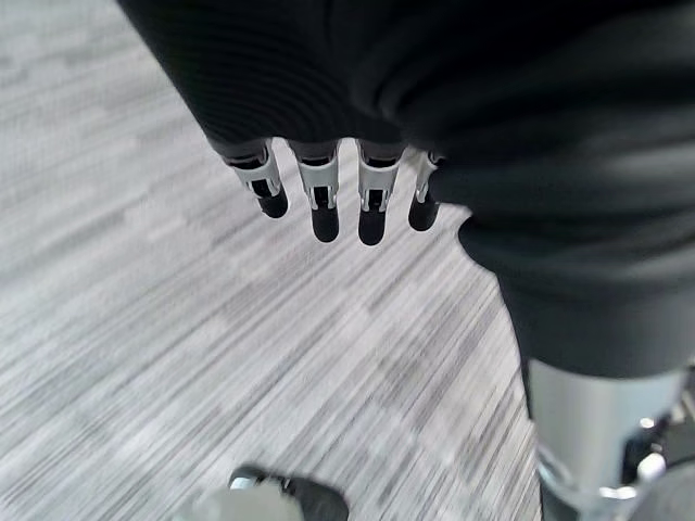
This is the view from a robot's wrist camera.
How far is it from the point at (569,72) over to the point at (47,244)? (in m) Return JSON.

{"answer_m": 0.69}

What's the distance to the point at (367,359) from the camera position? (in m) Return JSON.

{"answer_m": 0.59}

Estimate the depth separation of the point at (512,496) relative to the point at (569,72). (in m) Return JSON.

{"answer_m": 0.55}

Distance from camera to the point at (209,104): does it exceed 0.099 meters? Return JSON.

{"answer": false}

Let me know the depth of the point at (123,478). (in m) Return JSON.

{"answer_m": 0.44}

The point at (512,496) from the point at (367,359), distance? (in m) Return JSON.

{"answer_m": 0.34}

